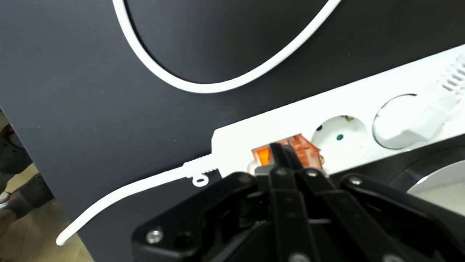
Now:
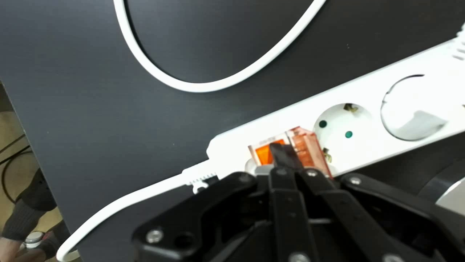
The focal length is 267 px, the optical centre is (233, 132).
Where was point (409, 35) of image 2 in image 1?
[405, 46]
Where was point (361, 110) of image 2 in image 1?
[356, 120]
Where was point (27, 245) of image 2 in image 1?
out of view
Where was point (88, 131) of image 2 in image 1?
[85, 126]
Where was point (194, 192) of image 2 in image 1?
[194, 184]
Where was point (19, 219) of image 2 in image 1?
out of view
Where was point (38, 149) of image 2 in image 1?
[29, 142]
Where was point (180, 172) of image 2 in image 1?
[181, 165]
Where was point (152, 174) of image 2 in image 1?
[153, 167]
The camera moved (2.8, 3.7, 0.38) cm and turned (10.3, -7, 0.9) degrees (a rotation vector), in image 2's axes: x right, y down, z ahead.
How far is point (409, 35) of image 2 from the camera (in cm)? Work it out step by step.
Match in image 1: (405, 46)
Lens distortion: small
Corrected for the turn = (405, 46) rotated by (-10.3, 7, -0.9) degrees = (445, 88)
Disparity in y = 88 - 35 = 53 px
Pixels from centre = 88 - 132 = -44 px
Depth = (focal length * move down - pixels from centre * move ahead) / disparity = (267 * 3.7 - (-44) * 0.38) / 53 = (987.9 - (-16.72)) / 53 = 1004.62 / 53 = 19.0 cm
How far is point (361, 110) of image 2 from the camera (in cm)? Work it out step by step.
Match in image 1: (356, 120)
Lens distortion: small
Corrected for the turn = (356, 120) rotated by (-10.3, 7, -0.9) degrees = (400, 167)
Disparity in y = 167 - 110 = 57 px
Pixels from centre = 167 - 132 = 35 px
Depth = (focal length * move down - pixels from centre * move ahead) / disparity = (267 * 3.7 - 35 * 0.38) / 57 = (987.9 - 13.3) / 57 = 974.6 / 57 = 17.1 cm
